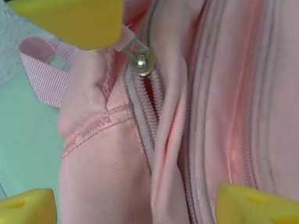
[request] how far away is the slider at <141, 61> from the camera in this shot
[reply] 13.2 centimetres from the camera.
[request] What is the distance between the camera and the spot at pixel <31, 92>?
[reply] That's 20.4 centimetres.
[request] What's the z-distance of the spot at pixel <22, 18> from the camera?
[reply] The depth is 29.0 centimetres.
[request] Could you work out the distance between the spot at pixel <31, 92> and the slider at <141, 61>?
[reply] That's roughly 10.6 centimetres.
[request] Can you measure the spot at pixel <238, 13> to the spot at pixel <228, 47>?
[reply] 2.8 centimetres or so.
